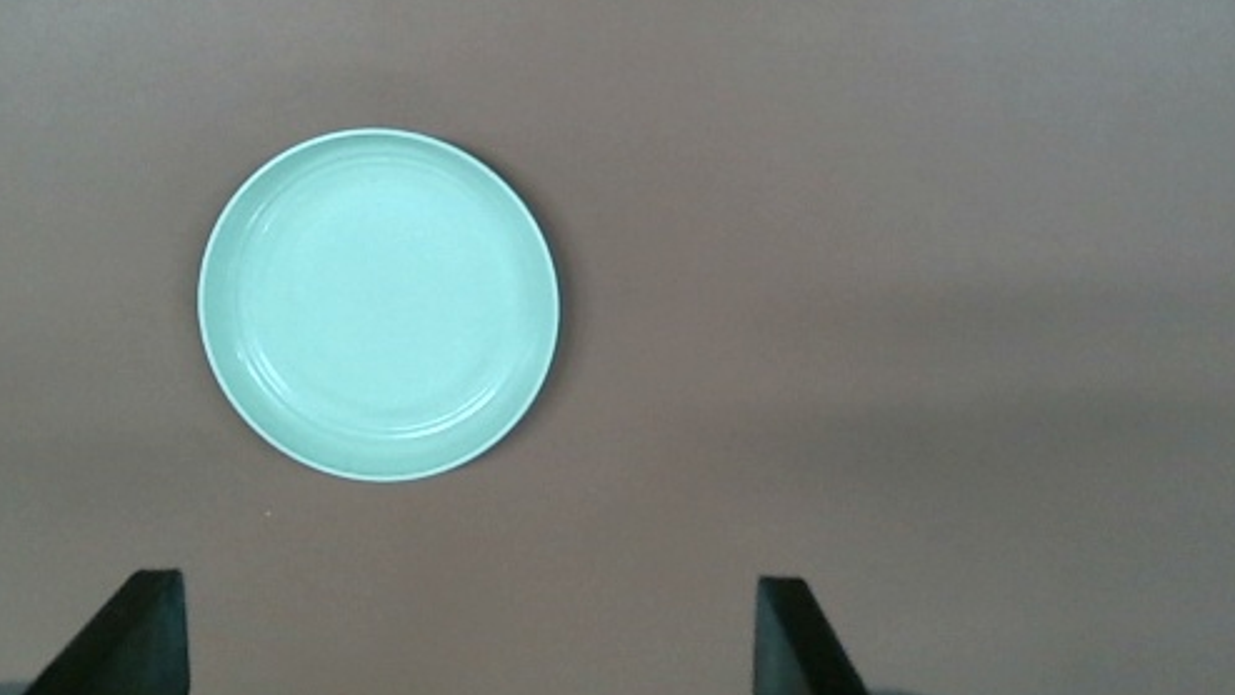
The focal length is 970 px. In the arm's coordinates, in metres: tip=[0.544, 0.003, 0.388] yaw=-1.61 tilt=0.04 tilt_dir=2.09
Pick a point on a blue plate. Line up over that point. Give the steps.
Blue plate: pixel (378, 291)
Where the gripper would land: (538, 263)
Offset right in the image ≈ -0.091 m
Offset up in the image ≈ -0.018 m
Image right, in the arm's axes = (cos(yaw), sin(yaw)) = (cos(-1.61), sin(-1.61)) = (-0.039, -0.999)
Image up, in the arm's axes = (-sin(yaw), cos(yaw)) = (0.999, -0.039)
Move = offset right × image right + offset up × image up = -0.091 × (-0.039, -0.999) + (-0.018) × (0.999, -0.039) = (-0.014, 0.092) m
New position = tip + move = (0.544, 0.003) + (-0.014, 0.092) = (0.530, 0.095) m
Distance to move = √((-0.014)² + 0.092²) = 0.093 m
Lined up already (within 0.02 m)? 0.093 ≥ 0.02, so no
